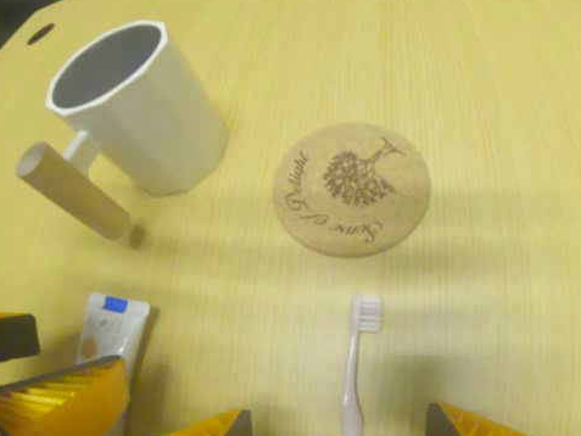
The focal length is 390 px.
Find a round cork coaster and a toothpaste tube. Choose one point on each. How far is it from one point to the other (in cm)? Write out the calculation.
Round cork coaster: at (350, 191), depth ≈ 22.3 cm
Toothpaste tube: at (117, 316), depth ≈ 18.6 cm
Difference in the image plane ≈ 15.0 cm
Depth difference = 22.3 − 18.6 = 3.7 cm
Total distance = √(difference in the image plane² + depth difference²) = √(15.0² + 3.7²) = 15.4 cm
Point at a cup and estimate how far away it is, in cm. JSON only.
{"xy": [127, 96], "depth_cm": 15.1}
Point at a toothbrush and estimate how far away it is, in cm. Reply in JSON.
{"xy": [366, 303], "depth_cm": 19.6}
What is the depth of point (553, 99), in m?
0.236
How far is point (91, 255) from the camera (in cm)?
22.6
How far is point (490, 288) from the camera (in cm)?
19.4
